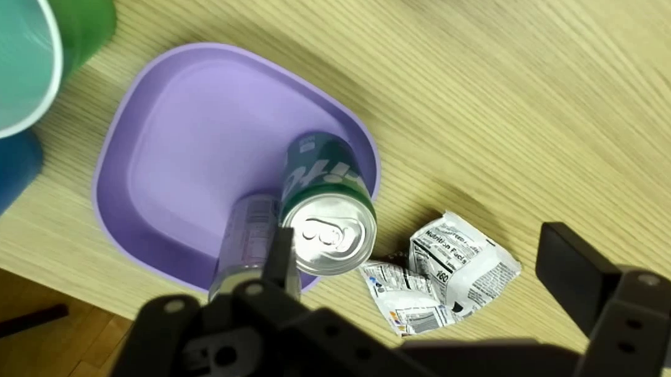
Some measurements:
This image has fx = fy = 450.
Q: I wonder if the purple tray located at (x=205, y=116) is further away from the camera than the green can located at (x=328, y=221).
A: Yes.
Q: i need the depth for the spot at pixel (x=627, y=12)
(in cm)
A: Looks like 31.8 centimetres.
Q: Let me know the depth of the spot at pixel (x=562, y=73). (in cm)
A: That's 33.4 centimetres.
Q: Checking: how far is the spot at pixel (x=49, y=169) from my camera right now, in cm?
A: It's 33.3 centimetres away.
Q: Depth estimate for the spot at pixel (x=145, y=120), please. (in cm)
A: That's 32.0 centimetres.
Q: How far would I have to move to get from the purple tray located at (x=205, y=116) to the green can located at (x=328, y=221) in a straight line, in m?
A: I'd say 0.136 metres.
